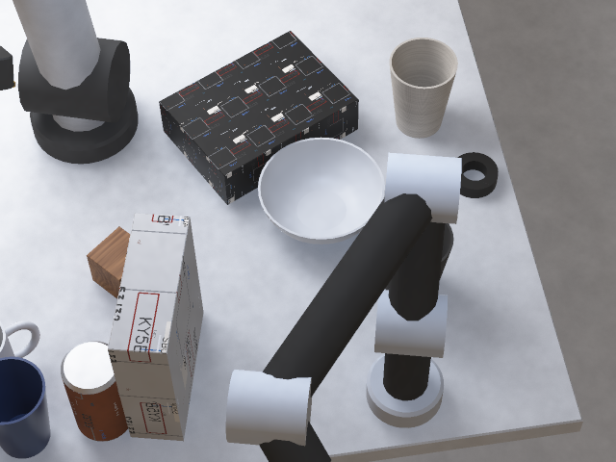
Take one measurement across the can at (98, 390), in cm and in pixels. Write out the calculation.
Actual span ~ 5.6 cm
Edge pixels: (68, 398), (117, 386)
Span in pixels = sqrt((117 - 68)**2 + (398 - 386)**2) = 50 px
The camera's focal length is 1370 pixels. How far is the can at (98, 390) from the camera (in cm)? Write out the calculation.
Depth = focal length * actual span / span in pixels = 1370 * 5.6 / 50 = 153.4 cm
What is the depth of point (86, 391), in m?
1.463
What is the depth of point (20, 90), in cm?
171.5
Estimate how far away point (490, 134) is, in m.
1.812
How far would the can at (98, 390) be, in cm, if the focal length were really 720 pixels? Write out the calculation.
Depth = focal length * actual span / span in pixels = 720 * 5.6 / 50 = 80.6 cm
